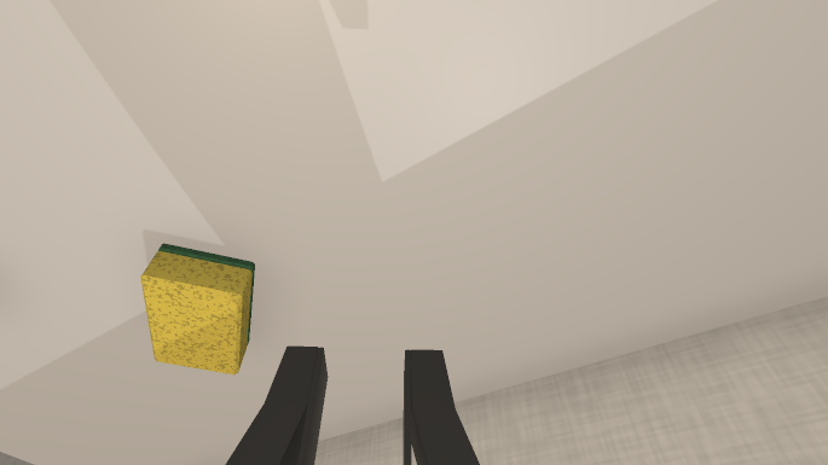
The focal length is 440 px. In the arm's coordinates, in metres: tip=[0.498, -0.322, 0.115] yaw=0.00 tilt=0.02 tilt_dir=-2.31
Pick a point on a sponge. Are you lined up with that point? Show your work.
Sponge: at (198, 308)
Where the gripper would land: (388, 134)
Error right in the picture ≈ -0.111 m
Error up in the picture ≈ -0.101 m
Picture right, in the arm's axes = (cos(yaw), sin(yaw)) = (cos(0.00), sin(0.00)) = (1.000, 0.000)
Picture up, in the arm's axes = (-sin(yaw), cos(yaw)) = (0.000, 1.000)
Move = error right × picture right + error up × picture up = -0.111 × (1.000, 0.000) + (-0.101) × (0.000, 1.000) = (-0.111, -0.101) m
New position = tip + move = (0.498, -0.322) + (-0.111, -0.101) = (0.387, -0.423) m
Length of the move = √((-0.111)² + (-0.101)²) = 0.150 m
Lined up (within 0.02 m)? 0.150 ≥ 0.02, so no
